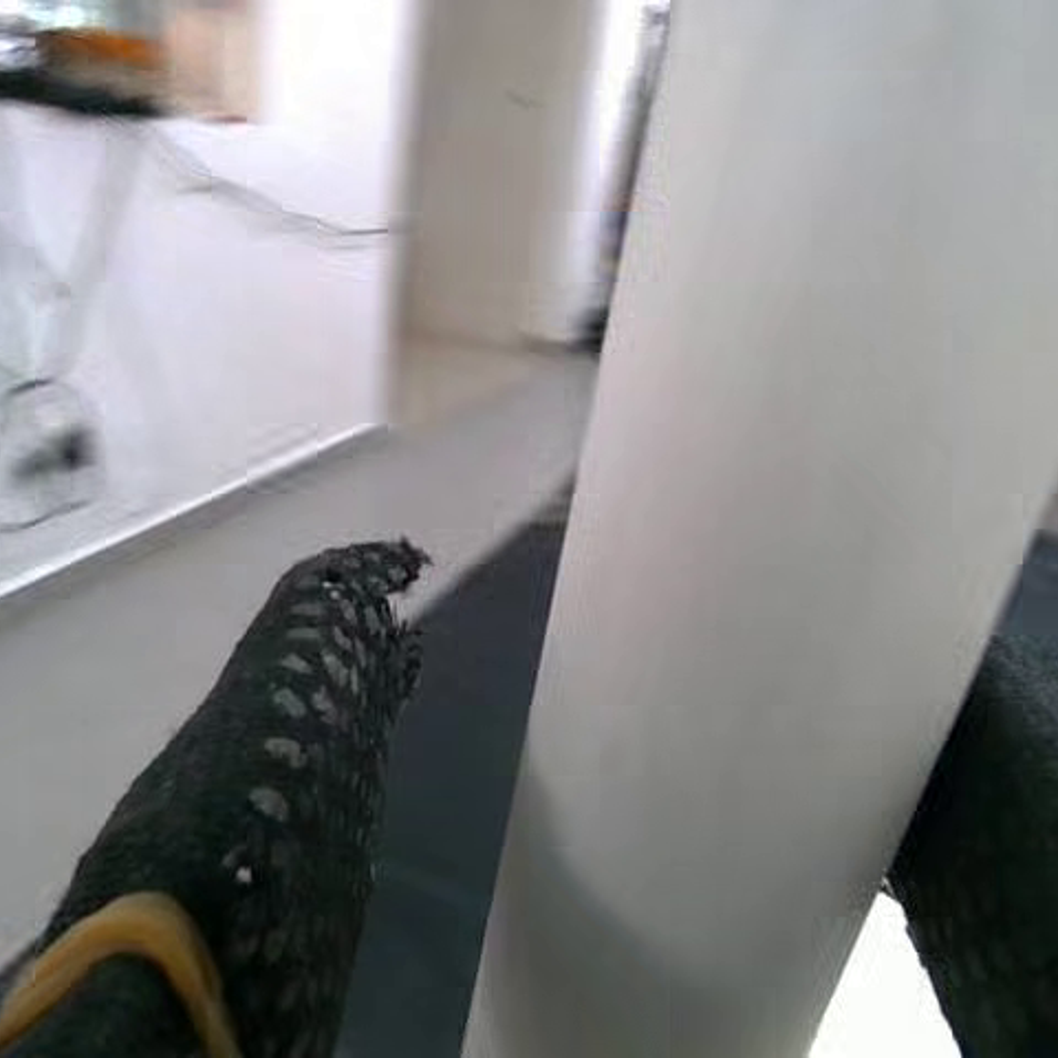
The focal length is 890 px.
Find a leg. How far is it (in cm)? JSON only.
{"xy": [794, 508], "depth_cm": 5.9}
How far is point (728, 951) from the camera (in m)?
0.07
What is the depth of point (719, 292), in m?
0.06
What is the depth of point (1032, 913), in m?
0.06
